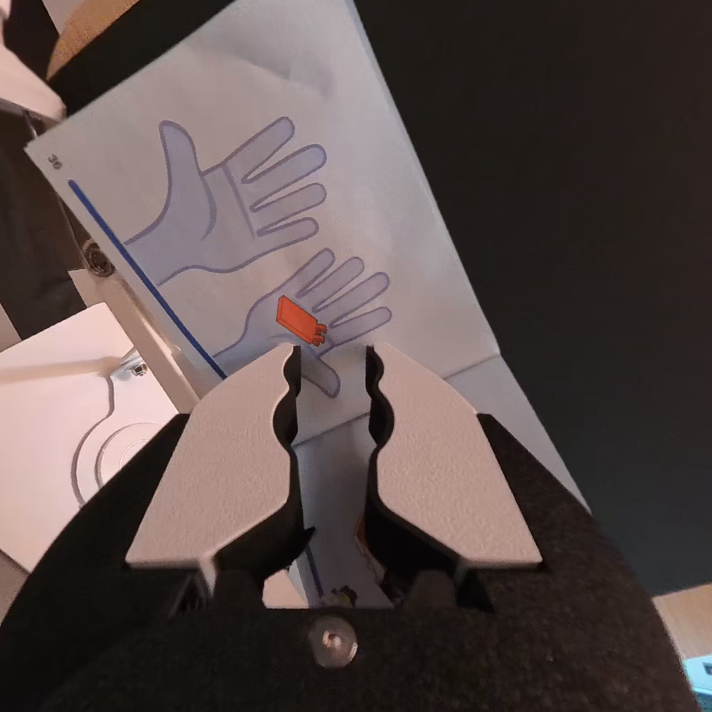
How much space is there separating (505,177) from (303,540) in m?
0.15

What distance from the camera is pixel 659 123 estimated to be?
123 mm

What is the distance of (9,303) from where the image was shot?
0.799 feet

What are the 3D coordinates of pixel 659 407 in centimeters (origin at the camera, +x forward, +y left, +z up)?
(14.1, -10.6, -1.9)

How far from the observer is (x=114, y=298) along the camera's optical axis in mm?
135

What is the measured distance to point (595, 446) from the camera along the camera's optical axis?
0.477 ft

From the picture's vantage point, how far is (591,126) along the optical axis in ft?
0.41

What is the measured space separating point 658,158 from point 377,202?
8.5 cm

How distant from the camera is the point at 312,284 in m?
0.13

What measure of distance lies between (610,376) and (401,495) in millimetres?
106

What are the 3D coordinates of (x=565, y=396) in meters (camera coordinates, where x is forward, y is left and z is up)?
(0.141, -0.074, -0.015)

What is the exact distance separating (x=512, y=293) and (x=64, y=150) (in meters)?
0.15

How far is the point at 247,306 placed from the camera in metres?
0.13

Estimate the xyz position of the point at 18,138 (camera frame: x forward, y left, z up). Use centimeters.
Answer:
(28.0, 25.5, 16.3)

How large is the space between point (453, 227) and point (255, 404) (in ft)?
0.28

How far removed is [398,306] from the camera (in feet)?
0.45

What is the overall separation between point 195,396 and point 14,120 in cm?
31.1

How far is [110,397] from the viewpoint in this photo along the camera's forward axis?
269 mm
